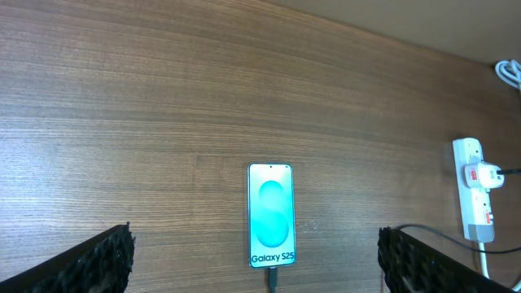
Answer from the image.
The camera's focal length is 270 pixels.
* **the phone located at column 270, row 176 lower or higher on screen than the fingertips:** higher
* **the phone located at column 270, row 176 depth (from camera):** 39cm
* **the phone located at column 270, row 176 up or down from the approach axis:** down
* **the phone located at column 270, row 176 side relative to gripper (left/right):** right
